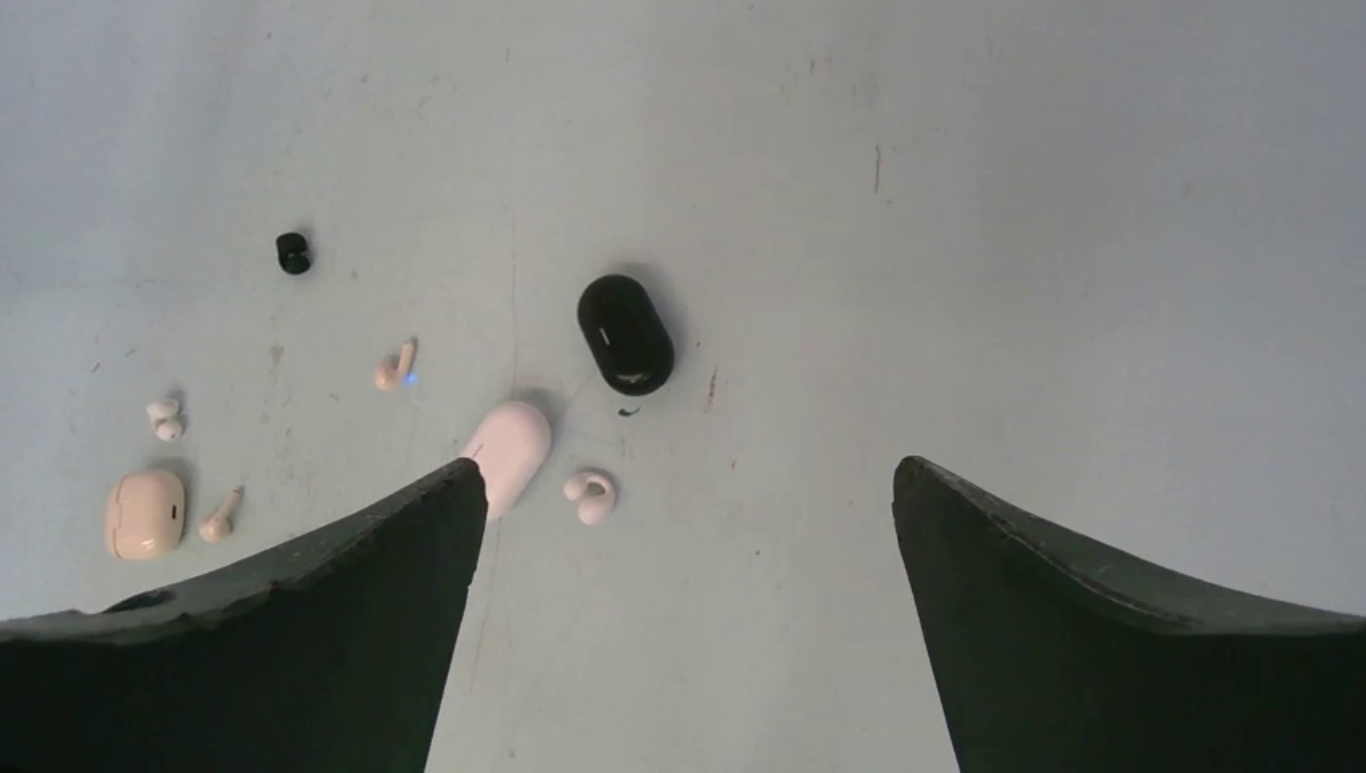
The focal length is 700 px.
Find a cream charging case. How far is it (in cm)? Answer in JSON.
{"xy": [509, 443], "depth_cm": 35.4}
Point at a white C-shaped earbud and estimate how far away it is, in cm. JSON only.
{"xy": [595, 503], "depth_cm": 35.1}
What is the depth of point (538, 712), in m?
0.351
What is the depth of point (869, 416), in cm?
33.5
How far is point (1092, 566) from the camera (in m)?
0.085
